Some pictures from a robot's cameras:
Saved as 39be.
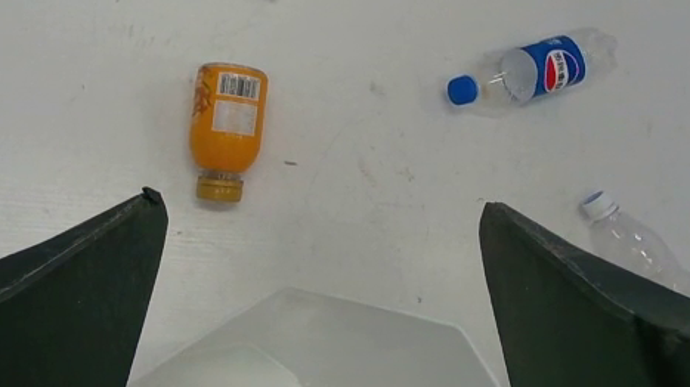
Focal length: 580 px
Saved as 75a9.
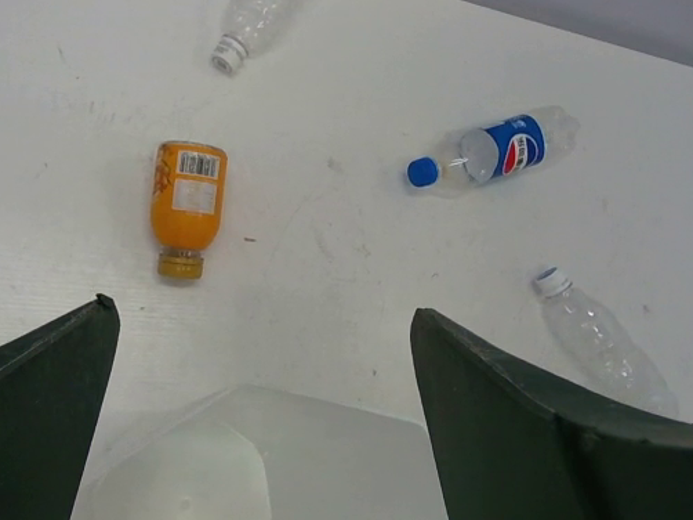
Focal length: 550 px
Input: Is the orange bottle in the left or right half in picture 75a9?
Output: left
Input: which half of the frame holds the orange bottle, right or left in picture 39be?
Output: left
